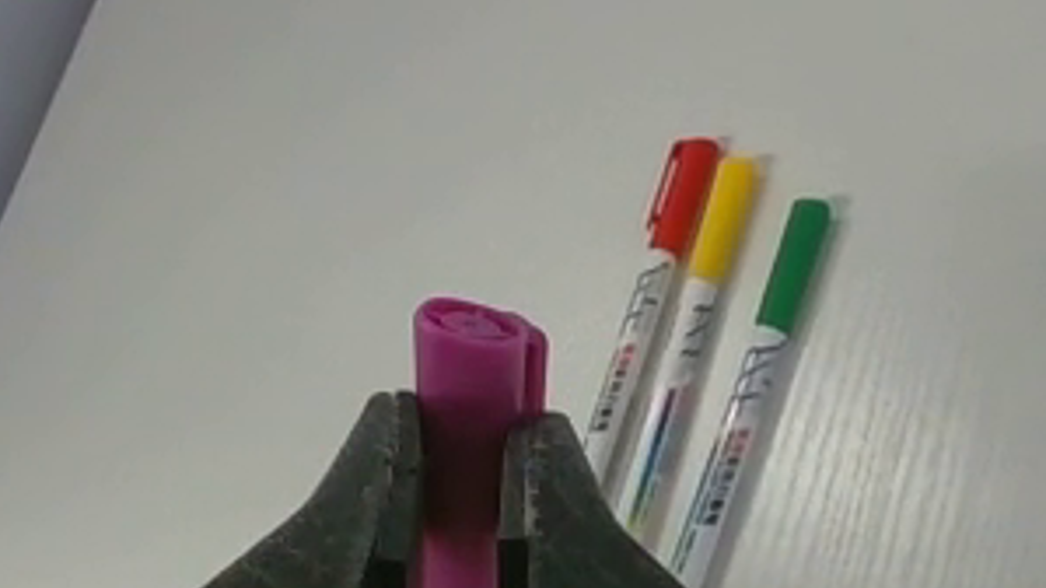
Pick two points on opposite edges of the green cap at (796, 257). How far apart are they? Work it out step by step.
True span ≈ 4.1 cm
Opposite edges: (774, 325), (816, 199)
Span in the image = sqrt((816 - 774)^2 + (325 - 199)^2) = 133 px
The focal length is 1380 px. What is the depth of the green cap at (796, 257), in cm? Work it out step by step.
Depth = focal length * true span / span in the image = 1380 * 4.1 / 133 = 42.5 cm
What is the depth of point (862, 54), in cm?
43.6
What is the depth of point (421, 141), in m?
0.56
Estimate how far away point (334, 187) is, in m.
0.59
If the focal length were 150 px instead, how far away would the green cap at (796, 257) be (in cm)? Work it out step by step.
Depth = focal length * true span / span in the image = 150 * 4.1 / 133 = 4.6 cm
